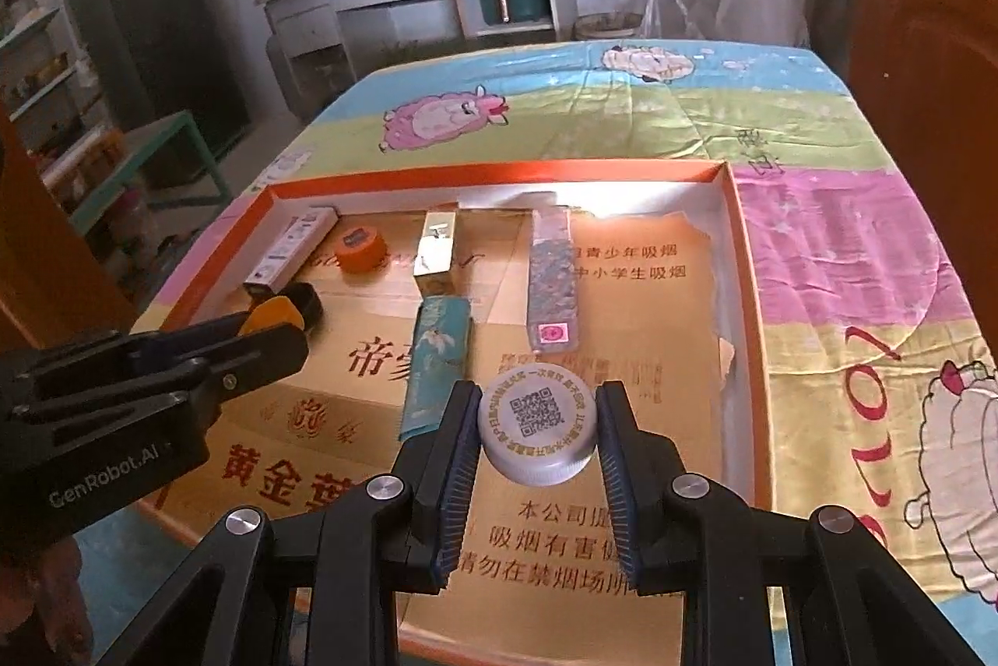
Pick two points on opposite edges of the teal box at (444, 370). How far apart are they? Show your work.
Real size ≈ 2.3 cm
Endpoints: (409, 365), (464, 374)
Apparent size = √((464 − 409)² + (374 − 365)²) = 56 px
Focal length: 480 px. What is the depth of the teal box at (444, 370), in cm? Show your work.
Distance from the camera = focal length × real size / apparent size = 480 × 2.3 / 56 = 19.7 cm
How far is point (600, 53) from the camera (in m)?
0.454
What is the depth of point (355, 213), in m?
0.300
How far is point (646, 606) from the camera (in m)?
0.124
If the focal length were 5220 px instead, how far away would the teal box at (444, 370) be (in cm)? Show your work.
Distance from the camera = focal length × real size / apparent size = 5220 × 2.3 / 56 = 214.4 cm
